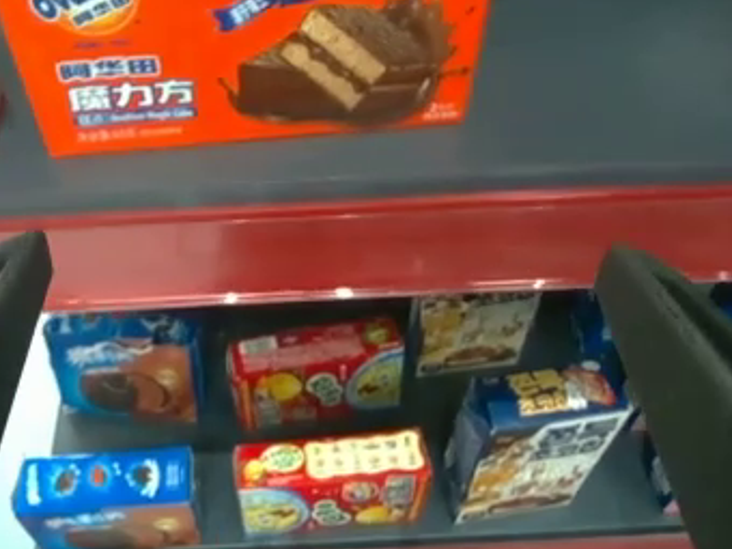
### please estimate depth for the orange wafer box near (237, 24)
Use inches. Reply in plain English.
The distance between the lens and the orange wafer box near (237, 24) is 9.9 inches.

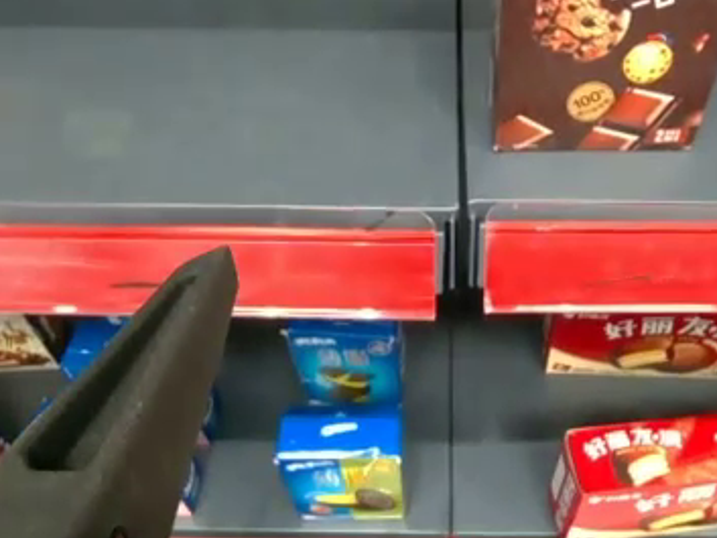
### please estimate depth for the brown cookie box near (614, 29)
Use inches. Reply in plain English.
The distance between the lens and the brown cookie box near (614, 29) is 10.1 inches.

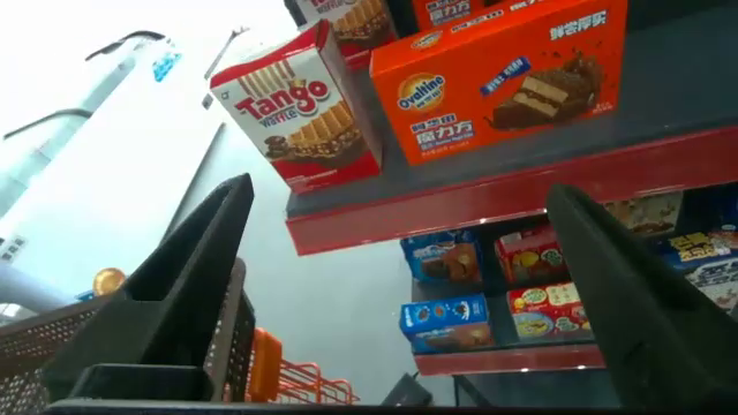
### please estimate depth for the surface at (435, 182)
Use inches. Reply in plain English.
The distance between the lens and the surface at (435, 182) is 13.1 inches.

